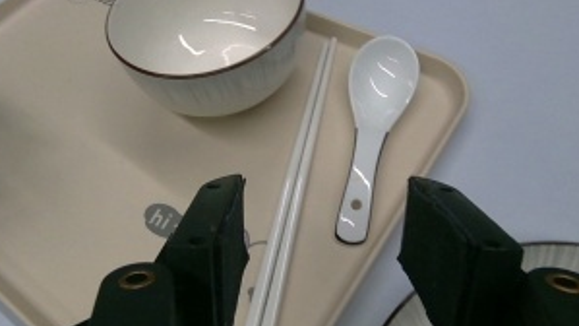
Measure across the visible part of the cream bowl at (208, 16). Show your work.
Physical size ≈ 10.9 cm
Edges: (107, 38), (297, 38)
Size in the image = 297 - 107 = 190 px
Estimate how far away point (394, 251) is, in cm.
22.4
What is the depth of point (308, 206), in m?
0.241
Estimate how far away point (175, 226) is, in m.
0.244
